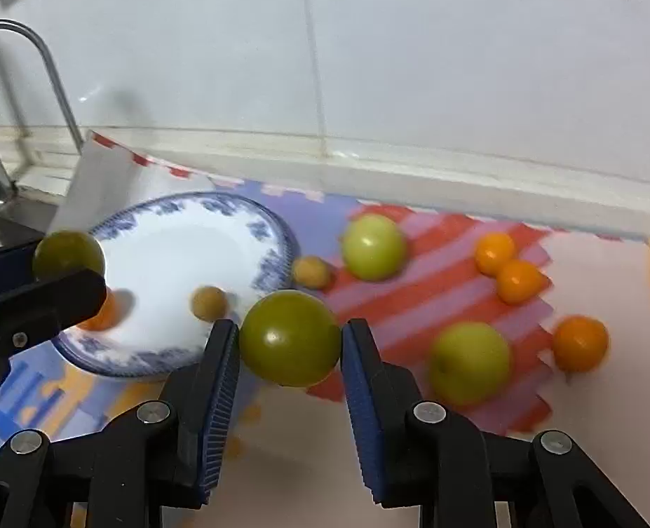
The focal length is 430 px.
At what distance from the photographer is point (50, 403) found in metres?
0.256

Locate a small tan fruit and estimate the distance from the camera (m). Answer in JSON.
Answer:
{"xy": [208, 302], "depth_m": 0.298}

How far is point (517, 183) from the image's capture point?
332 millimetres

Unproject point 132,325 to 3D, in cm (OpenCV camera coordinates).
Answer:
(-14.7, 5.1, 31.0)

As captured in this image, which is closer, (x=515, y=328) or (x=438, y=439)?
(x=438, y=439)

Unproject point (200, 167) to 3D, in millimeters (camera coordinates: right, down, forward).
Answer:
(-131, -101, 435)

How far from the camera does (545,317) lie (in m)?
0.285

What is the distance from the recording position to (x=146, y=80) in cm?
39.9

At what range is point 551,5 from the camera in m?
0.232

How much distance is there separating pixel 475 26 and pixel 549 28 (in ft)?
0.184

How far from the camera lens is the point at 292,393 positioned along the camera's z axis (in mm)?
265

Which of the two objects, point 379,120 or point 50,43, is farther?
point 50,43

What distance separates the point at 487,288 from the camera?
0.312 metres

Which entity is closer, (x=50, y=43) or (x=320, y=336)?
(x=320, y=336)

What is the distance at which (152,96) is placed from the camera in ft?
1.349

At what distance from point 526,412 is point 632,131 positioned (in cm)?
22.8

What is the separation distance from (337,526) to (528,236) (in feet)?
0.868

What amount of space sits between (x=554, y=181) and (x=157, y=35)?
0.391 m
